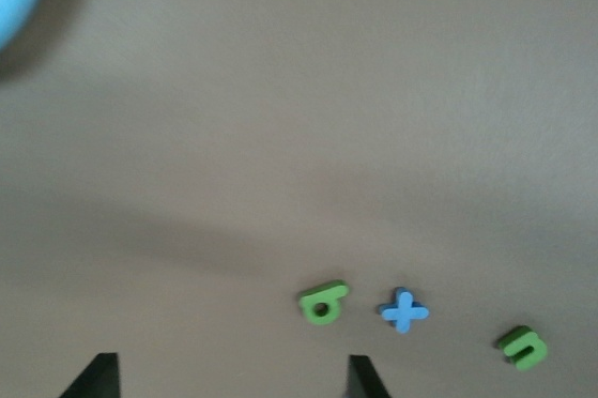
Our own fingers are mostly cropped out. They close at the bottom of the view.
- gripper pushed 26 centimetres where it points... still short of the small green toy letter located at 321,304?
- No.
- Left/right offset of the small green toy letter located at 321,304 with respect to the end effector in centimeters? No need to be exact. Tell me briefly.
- From here, 5 centimetres to the right.
